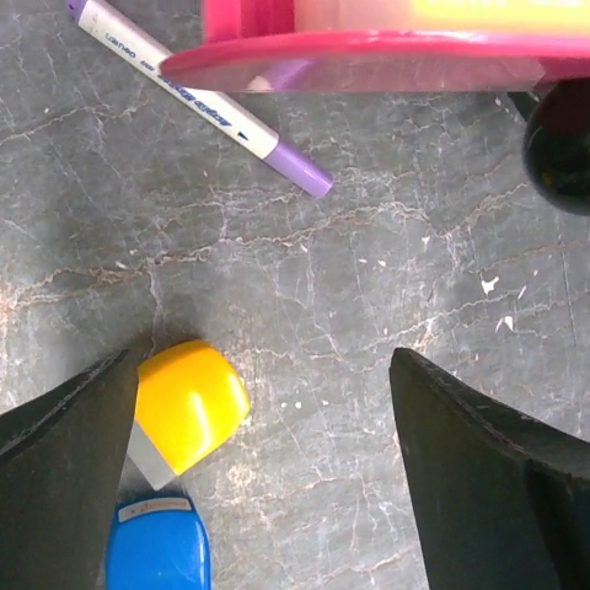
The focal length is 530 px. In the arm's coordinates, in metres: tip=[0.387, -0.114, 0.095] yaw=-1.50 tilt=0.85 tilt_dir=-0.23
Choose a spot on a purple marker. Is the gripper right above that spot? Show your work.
Purple marker: pixel (107, 25)
Where the gripper would land: (203, 325)
Offset right in the picture ≈ -0.037 m
Offset up in the picture ≈ 0.114 m
Picture right, in the arm's axes = (cos(yaw), sin(yaw)) = (cos(-1.50), sin(-1.50)) = (0.071, -0.997)
Picture up, in the arm's axes = (-sin(yaw), cos(yaw)) = (0.997, 0.071)
Move = offset right × picture right + offset up × picture up = -0.037 × (0.071, -0.997) + 0.114 × (0.997, 0.071) = (0.111, 0.045) m
Target = tip + move = (0.387, -0.114) + (0.111, 0.045) = (0.498, -0.069) m
Distance to move = √(0.111² + 0.045²) = 0.120 m
Lined up (within 0.02 m)? 0.120 ≥ 0.02, so no
